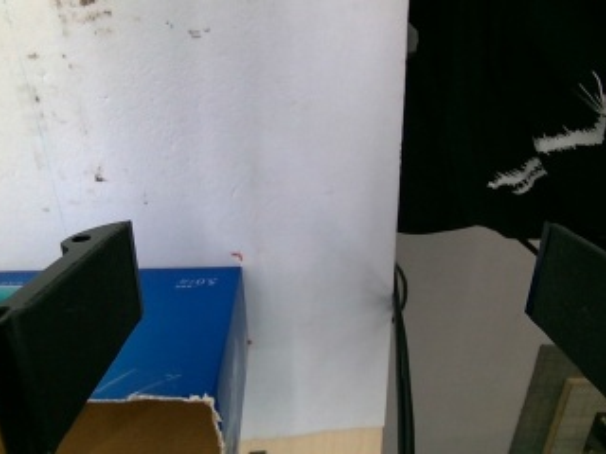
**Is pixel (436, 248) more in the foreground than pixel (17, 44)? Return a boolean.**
False

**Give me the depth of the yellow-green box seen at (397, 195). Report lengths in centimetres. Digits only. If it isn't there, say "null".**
null

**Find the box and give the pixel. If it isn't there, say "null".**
(182, 322)

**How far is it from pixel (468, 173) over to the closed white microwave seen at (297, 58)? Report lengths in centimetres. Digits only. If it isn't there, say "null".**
null

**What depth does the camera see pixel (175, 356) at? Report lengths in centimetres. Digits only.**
26.2

